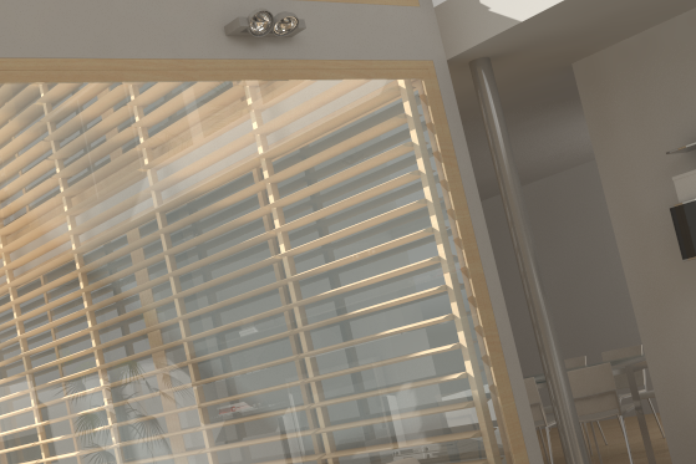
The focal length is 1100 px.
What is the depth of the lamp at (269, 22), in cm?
506.9
